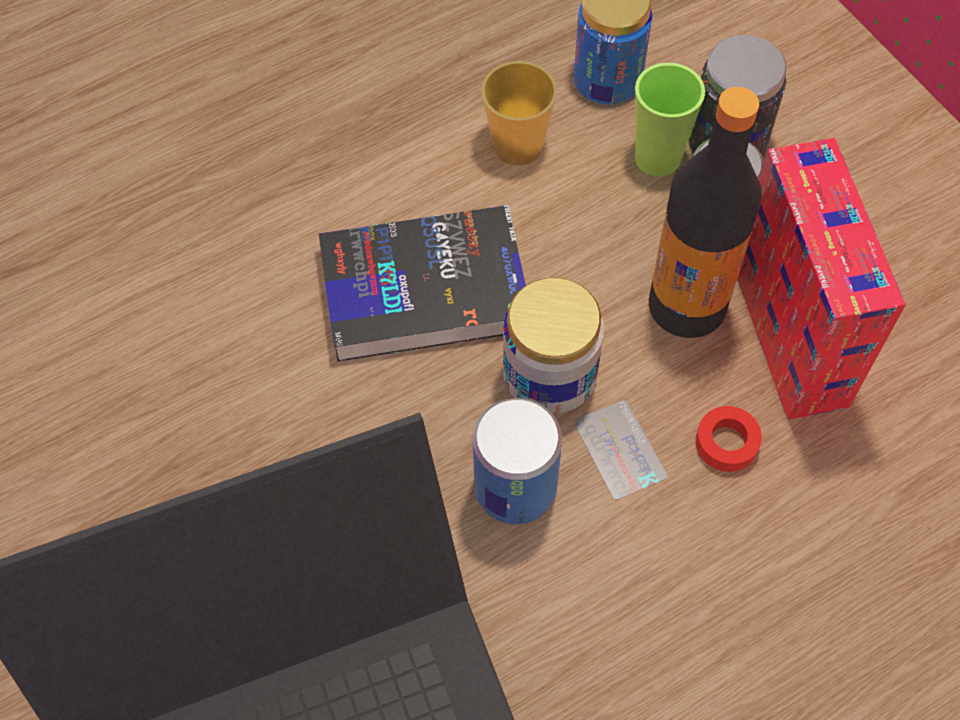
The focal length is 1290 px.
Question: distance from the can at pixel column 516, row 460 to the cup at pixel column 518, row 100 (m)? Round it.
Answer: approx. 0.4 meters

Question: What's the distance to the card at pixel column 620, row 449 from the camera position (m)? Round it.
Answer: approx. 1.2 meters

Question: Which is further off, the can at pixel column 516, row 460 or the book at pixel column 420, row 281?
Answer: the book

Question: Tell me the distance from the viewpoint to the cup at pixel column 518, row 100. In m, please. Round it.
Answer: approx. 1.3 meters

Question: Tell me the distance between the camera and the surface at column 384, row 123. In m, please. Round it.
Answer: approx. 2.5 meters

